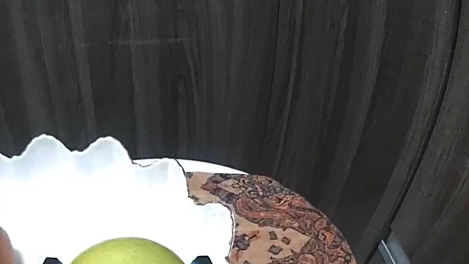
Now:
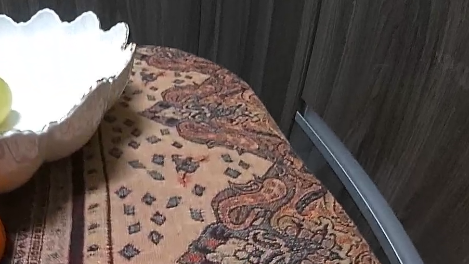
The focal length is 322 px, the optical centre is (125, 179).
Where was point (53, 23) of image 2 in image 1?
[116, 158]
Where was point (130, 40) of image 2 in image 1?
[193, 112]
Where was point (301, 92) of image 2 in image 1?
[392, 219]
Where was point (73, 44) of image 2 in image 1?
[150, 201]
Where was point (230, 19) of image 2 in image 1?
[307, 96]
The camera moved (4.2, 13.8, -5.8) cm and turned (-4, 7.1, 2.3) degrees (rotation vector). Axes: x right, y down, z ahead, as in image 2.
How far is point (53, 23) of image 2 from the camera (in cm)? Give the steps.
Same point in image 1: (116, 158)
Lens distortion: too large to triangulate
Estimated depth ~ 31.9 cm
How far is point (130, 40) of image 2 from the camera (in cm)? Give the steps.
Same point in image 1: (193, 112)
Lens distortion: too large to triangulate
Estimated depth ~ 70.8 cm
